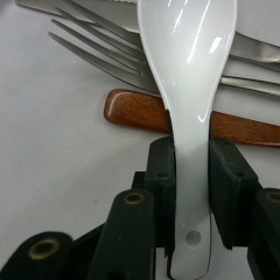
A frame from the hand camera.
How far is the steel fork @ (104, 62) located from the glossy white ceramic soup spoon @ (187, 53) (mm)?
45
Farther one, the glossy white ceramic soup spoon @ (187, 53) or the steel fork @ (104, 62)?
steel fork
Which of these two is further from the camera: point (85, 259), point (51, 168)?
point (51, 168)
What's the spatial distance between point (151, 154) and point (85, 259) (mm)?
36
